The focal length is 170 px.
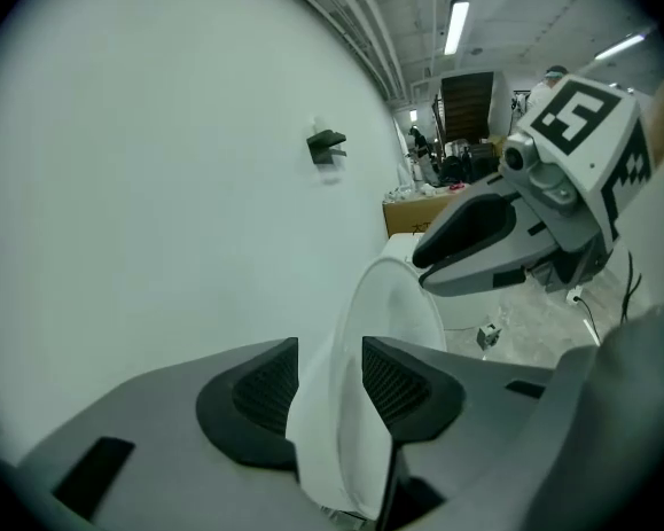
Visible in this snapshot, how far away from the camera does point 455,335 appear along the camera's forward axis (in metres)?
0.826

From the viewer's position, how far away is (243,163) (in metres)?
0.344

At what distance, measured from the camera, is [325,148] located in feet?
1.956

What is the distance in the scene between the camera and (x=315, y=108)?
601mm

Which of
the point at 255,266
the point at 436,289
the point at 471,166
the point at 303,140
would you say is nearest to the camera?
the point at 436,289

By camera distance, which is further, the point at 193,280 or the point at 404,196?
the point at 404,196

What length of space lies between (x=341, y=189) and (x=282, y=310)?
599 mm

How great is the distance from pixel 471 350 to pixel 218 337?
42.26 inches

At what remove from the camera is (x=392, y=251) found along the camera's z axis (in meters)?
0.907

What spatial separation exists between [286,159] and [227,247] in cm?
32.9

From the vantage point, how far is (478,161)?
8.007ft

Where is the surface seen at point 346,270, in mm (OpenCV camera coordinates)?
(67, 21, 775)

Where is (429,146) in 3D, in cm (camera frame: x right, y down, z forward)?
(260.9, -312.6, 363.6)

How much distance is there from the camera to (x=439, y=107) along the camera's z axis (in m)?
3.002

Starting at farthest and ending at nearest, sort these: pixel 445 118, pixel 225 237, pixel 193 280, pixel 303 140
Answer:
pixel 445 118 > pixel 303 140 > pixel 225 237 > pixel 193 280

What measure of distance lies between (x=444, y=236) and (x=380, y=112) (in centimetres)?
283.9

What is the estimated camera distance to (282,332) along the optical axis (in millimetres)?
438

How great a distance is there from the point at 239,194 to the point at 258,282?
208 mm

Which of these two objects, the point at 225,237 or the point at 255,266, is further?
the point at 255,266

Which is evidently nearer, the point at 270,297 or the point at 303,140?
the point at 270,297

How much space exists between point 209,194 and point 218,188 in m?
0.026

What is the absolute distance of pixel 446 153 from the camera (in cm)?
344.5

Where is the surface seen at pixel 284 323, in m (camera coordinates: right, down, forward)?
(-0.126, 0.159, 0.449)
